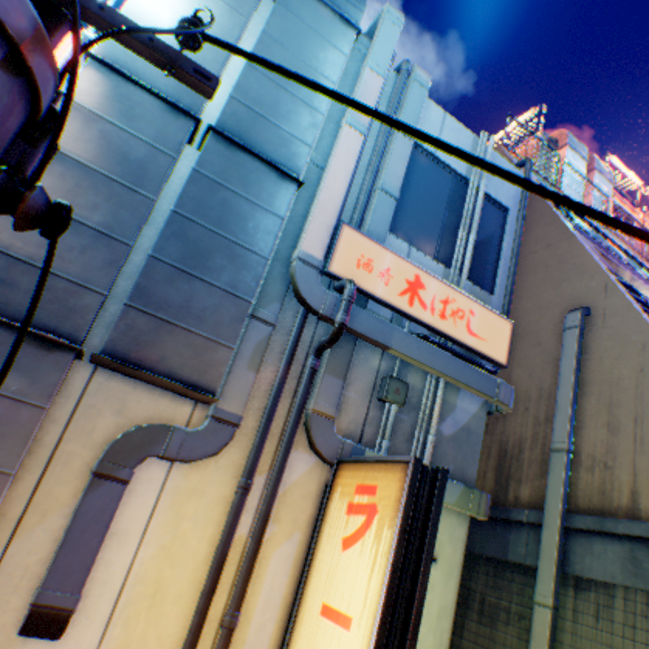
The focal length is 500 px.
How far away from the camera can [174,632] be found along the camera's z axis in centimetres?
439

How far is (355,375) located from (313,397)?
2.35ft

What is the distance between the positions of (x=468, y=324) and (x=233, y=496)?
140 inches

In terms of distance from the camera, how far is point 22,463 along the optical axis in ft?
13.9

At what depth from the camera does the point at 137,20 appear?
16.6 feet

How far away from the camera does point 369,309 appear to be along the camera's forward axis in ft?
20.0

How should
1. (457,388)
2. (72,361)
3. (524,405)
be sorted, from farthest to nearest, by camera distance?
(524,405), (457,388), (72,361)

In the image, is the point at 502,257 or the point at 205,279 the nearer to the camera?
the point at 205,279

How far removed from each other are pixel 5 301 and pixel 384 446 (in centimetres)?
383

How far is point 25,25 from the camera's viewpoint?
1.34 m

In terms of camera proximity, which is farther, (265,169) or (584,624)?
(584,624)

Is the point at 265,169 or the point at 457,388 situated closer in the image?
the point at 265,169

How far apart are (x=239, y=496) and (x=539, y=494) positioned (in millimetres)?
4962

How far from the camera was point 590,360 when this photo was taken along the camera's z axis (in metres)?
7.48

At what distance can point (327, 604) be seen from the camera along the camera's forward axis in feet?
13.7

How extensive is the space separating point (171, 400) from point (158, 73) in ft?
10.3

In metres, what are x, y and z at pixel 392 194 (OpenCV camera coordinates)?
(0.90, -1.67, 6.38)

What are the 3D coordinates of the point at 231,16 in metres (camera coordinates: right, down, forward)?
(-0.98, -3.34, 5.59)

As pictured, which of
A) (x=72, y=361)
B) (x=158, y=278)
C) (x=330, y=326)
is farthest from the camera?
(x=330, y=326)

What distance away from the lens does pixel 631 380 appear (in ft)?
22.0

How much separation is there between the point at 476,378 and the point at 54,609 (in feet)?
15.6

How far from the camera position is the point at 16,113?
146 cm

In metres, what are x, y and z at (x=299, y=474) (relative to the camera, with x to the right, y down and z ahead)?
(-0.24, 1.58, 5.21)
